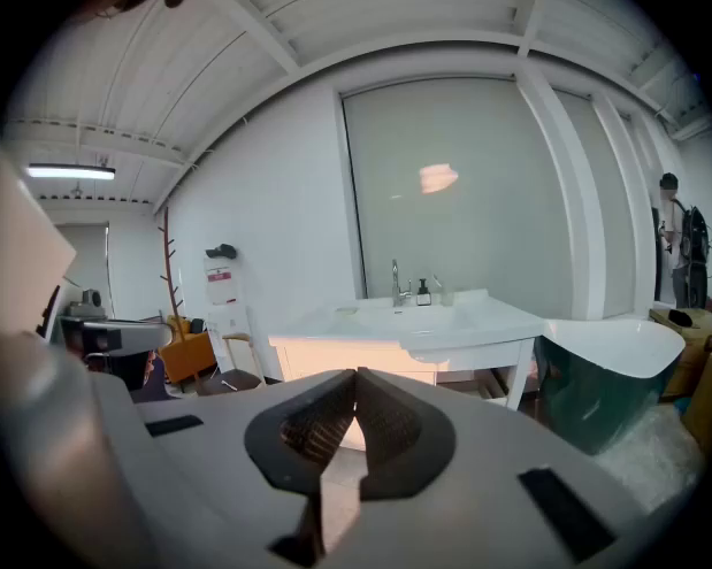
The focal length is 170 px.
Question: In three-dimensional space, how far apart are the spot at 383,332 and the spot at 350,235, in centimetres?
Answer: 68.0

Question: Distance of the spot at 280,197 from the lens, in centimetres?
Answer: 115.2

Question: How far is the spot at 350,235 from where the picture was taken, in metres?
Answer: 1.049

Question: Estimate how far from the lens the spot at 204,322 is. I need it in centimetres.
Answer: 164.6

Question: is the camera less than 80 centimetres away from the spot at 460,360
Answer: Yes

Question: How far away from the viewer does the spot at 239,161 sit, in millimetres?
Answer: 1264

